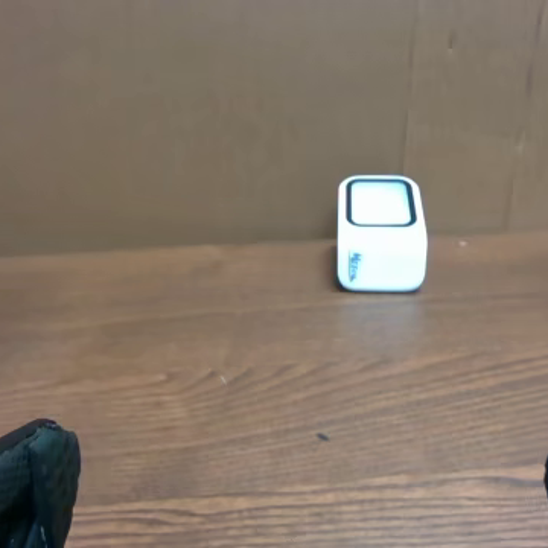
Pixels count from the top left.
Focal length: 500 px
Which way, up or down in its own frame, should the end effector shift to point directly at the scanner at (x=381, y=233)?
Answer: down
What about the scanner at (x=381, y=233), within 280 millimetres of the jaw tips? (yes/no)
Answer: no
